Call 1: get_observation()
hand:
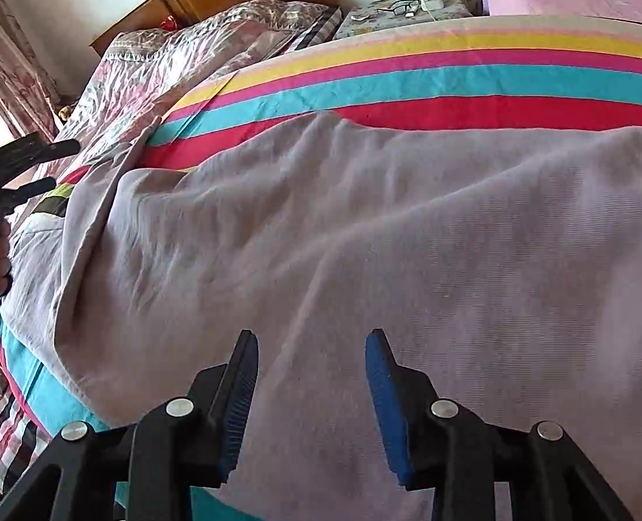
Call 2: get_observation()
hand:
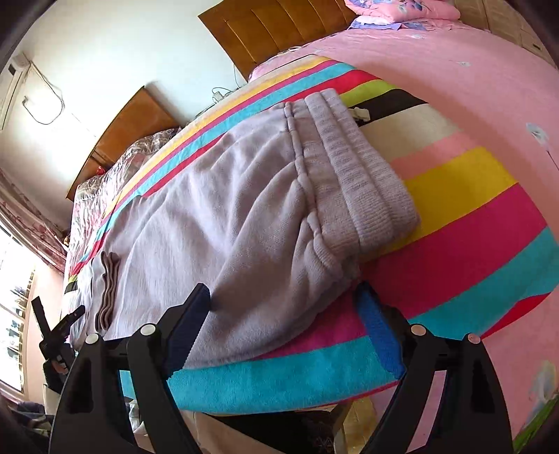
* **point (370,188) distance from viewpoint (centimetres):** 11
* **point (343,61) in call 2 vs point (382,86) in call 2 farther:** point (343,61) in call 2
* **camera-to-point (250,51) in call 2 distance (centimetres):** 99
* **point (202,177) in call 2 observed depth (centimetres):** 20
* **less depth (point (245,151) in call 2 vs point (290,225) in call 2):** point (290,225) in call 2
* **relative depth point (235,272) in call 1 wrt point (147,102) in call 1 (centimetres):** -104
